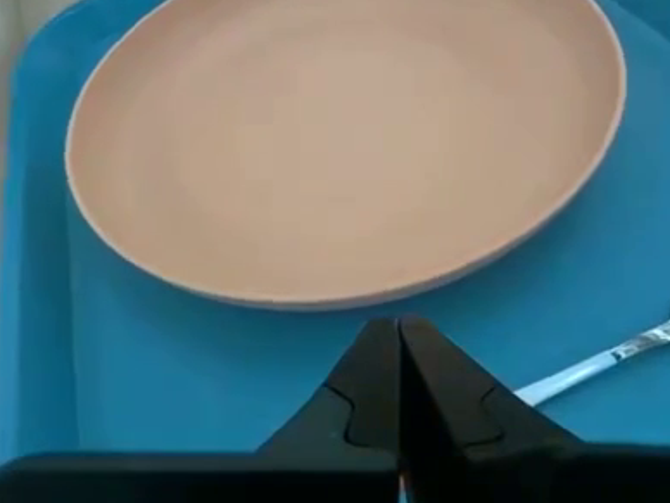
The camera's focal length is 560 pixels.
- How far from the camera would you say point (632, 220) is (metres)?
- 0.216 m
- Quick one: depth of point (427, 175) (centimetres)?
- 24.1 cm
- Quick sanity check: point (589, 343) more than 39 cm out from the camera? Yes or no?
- no
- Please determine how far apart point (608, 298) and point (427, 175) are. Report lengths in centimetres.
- 8.6 cm
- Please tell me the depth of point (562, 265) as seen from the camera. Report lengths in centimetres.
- 20.9 cm
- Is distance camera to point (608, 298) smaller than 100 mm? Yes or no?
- no
